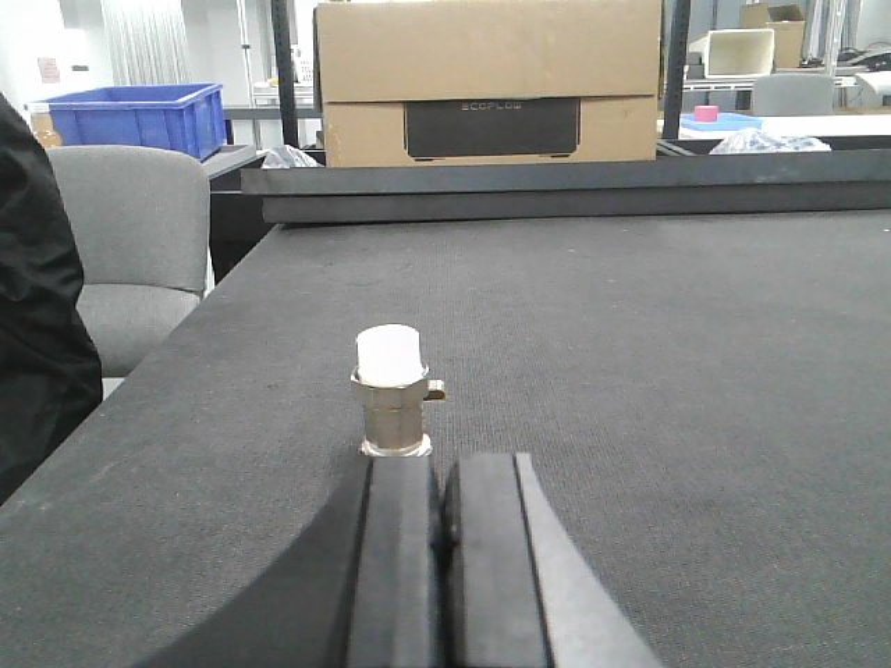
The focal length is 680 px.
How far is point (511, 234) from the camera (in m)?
0.899
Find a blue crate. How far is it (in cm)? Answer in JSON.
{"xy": [177, 117], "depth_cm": 150.7}
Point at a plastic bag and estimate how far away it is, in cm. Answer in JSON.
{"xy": [749, 139], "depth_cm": 170.2}
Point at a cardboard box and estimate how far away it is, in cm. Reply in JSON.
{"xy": [460, 82], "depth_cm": 93.0}
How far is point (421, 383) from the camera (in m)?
0.347
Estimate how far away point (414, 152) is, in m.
0.957
